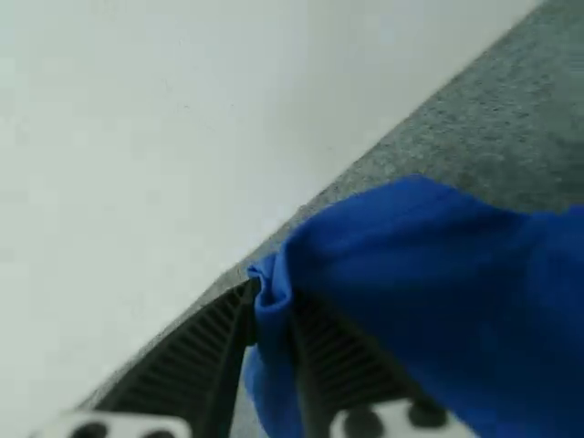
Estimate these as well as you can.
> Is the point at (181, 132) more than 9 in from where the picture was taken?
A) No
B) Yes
B)
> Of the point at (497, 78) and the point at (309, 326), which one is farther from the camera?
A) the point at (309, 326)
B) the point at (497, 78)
B)
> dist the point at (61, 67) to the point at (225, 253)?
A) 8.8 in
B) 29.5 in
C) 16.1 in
A)
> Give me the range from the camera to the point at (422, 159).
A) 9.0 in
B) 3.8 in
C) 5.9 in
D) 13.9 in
D)
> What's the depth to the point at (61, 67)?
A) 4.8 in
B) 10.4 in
B)
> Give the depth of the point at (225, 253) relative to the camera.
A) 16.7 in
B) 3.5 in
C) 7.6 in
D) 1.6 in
A)
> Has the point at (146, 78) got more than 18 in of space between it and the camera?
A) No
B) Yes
A)
